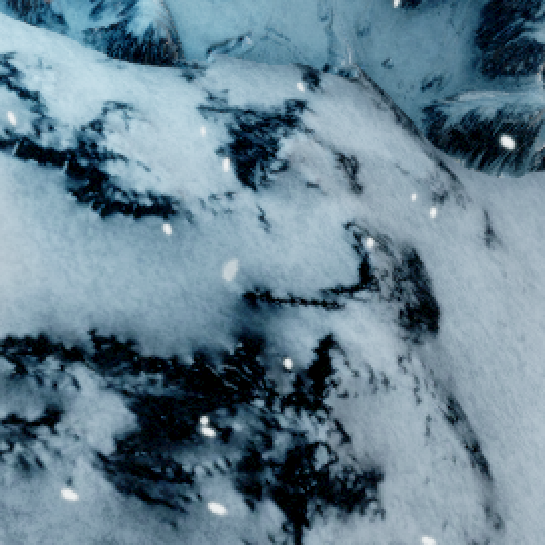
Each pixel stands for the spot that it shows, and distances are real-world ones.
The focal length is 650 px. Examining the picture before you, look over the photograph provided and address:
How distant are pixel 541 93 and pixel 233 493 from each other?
6.30 meters

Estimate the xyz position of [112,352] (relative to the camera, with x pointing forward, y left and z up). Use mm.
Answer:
(3853, 993, -503)

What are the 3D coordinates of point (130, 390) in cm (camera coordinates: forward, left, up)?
(370, 85, -71)

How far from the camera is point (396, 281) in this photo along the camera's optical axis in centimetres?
552

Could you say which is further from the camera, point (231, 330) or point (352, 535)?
point (231, 330)

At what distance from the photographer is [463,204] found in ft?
23.5

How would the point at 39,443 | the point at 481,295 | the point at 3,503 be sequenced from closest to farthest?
1. the point at 3,503
2. the point at 39,443
3. the point at 481,295

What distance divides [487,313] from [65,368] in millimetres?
4105

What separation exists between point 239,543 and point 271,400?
36.9 inches

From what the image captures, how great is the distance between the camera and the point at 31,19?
5.42 metres

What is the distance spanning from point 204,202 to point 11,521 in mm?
2790

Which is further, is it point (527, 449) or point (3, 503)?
point (527, 449)

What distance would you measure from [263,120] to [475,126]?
283cm

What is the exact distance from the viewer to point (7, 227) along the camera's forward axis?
419 centimetres

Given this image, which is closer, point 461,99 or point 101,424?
point 101,424

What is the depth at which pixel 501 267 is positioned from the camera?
22.7 ft

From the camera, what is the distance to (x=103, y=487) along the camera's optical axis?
3264 mm

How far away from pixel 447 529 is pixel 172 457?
197cm

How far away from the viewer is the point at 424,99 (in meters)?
7.67

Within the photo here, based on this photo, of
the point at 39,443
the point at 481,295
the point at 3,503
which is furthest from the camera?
the point at 481,295

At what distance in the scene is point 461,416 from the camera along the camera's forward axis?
505 centimetres

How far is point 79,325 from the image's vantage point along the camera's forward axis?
391cm

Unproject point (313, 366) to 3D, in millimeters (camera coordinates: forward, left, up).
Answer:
(4402, -266, -665)
